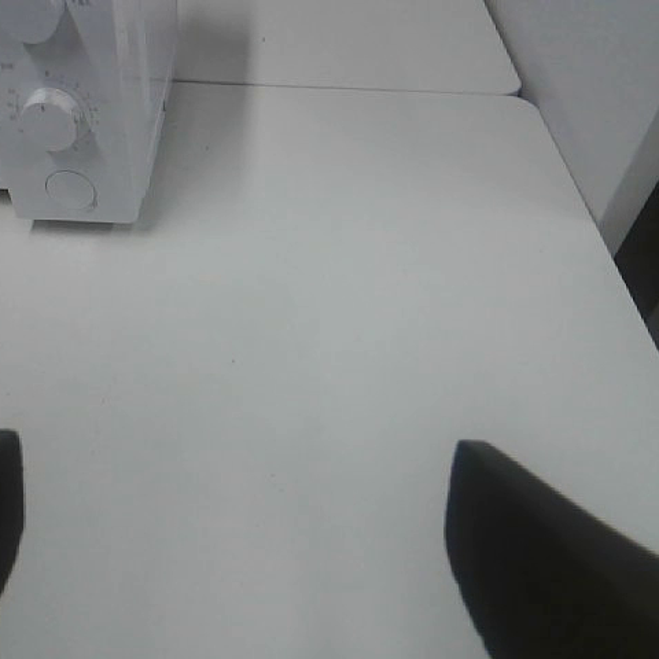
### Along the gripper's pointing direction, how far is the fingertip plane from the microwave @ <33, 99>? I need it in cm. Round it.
35 cm or so.

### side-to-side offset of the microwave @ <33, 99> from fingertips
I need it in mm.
Best guess: 125 mm left.

